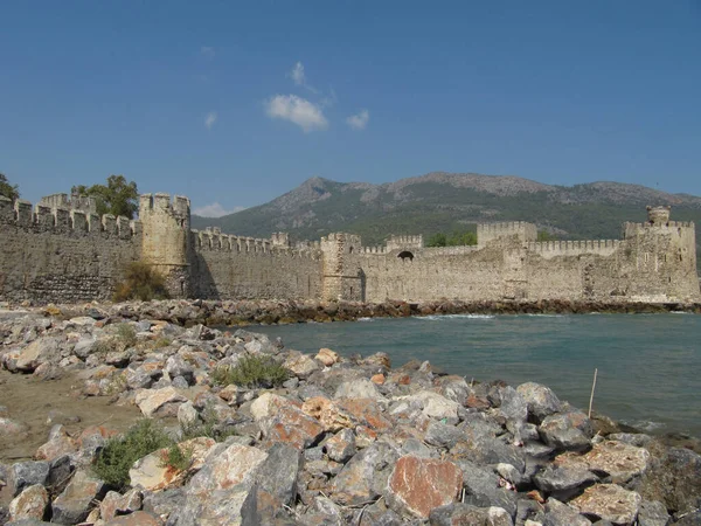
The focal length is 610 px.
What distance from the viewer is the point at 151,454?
14.6 ft

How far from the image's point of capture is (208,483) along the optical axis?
4.00m

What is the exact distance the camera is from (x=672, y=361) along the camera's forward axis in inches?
517

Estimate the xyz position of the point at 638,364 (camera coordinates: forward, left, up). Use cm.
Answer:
(1257, -594, -208)

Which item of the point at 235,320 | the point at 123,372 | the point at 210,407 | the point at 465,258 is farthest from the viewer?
the point at 465,258

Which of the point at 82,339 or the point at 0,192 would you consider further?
the point at 0,192

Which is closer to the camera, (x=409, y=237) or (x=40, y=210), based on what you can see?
(x=40, y=210)

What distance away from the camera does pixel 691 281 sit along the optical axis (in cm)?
3384

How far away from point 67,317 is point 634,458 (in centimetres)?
1147

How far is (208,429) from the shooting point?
4914 millimetres

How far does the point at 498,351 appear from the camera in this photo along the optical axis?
47.5 ft

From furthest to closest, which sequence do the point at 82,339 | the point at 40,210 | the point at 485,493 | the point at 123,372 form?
the point at 40,210 → the point at 82,339 → the point at 123,372 → the point at 485,493

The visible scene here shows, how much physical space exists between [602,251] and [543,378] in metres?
27.2

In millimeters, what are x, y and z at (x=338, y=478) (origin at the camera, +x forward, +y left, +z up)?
(4301, 87, -1521)

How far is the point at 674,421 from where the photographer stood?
24.3 feet

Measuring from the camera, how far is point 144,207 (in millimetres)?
20328

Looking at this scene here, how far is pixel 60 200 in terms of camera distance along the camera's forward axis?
22.1m

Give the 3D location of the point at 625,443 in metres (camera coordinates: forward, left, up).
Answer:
(5.73, -2.59, -1.70)

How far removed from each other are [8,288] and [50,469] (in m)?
12.8

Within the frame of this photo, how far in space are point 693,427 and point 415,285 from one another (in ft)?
100

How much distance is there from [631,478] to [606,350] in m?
10.7

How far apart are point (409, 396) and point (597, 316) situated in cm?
2692
